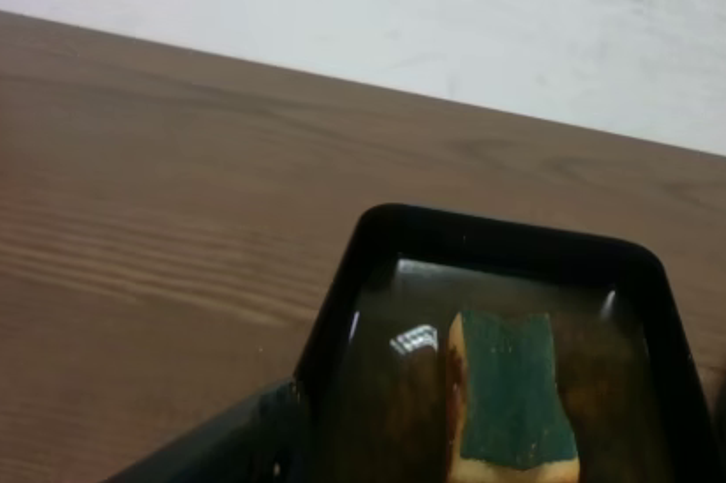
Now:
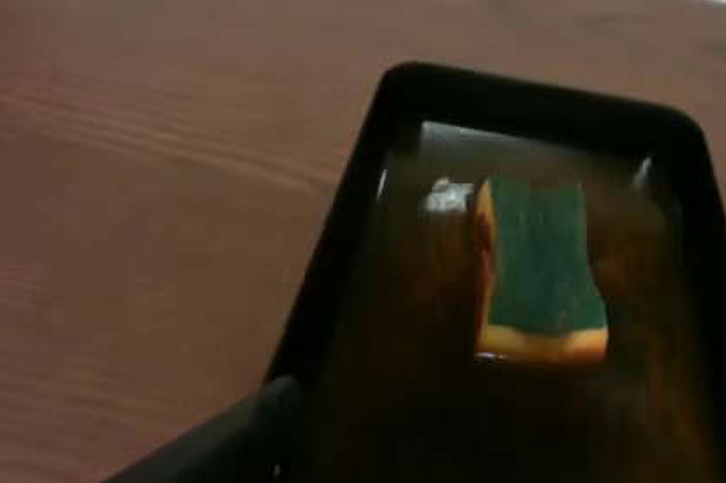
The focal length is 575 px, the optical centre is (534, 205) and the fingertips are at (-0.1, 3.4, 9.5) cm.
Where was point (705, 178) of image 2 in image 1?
[667, 308]
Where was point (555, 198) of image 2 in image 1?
[525, 330]
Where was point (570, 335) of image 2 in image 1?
[541, 468]
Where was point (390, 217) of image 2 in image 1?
[362, 354]
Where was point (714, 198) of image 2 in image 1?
[676, 327]
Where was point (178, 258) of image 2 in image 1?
[143, 398]
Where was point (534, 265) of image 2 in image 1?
[505, 397]
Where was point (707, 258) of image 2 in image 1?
[673, 386]
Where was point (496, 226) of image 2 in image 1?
[467, 359]
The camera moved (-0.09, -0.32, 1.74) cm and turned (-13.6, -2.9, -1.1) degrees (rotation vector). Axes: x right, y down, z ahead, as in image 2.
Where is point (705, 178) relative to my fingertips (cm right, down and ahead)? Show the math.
Same point in image 1: (667, 308)
Lens distortion: small
With the camera's turn undone = (667, 308) rotated by (13.6, 2.9, 1.1) degrees = (695, 174)
Disparity in x = 695 - 705 = -10 px
Pixels from centre = 695 - 534 = 161 px
Depth = (focal length · move right - pixels from centre · move ahead) / disparity = (575 · (-0.09) - 161 · 1.74) / (-10) = (-51.75 - 280.14) / (-10) = -331.89 / (-10) = 33.2 cm
Right of the camera = (x - centre x) · depth / focal length = (705 - 534) · 33.2 / 575 = 9.9 cm
Down from the camera = (y - centre y) · depth / focal length = (178 - 205) · 33.2 / 575 = -1.6 cm
Offset = (right, down, depth) - fingertips = (9.9, -1.6, 33.2) - (-0.1, 3.4, 9.5) = (10.0, -5.0, 23.7) cm
Would the fingertips close on that exact spot? no
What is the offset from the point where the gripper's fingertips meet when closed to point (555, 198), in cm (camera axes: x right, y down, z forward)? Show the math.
Same point in image 1: (525, 330)
Lens distortion: small
With the camera's turn undone = (525, 330) rotated by (13.6, 2.9, 1.1) degrees = (553, 192)
Disparity in y = 192 - 198 = -6 px, too small to triangulate
Depth by eye ≈ 29.0 cm
Right of the camera = (x - centre x) · depth / focal length = (555 - 534) · 29.0 / 575 = 1.1 cm
Down from the camera = (y - centre y) · depth / focal length = (198 - 205) · 29.0 / 575 = -0.4 cm
Offset = (right, down, depth) - fingertips = (1.1, -0.4, 29.0) - (-0.1, 3.4, 9.5) = (1.2, -3.8, 19.5) cm
Would the fingertips close on that exact spot? no
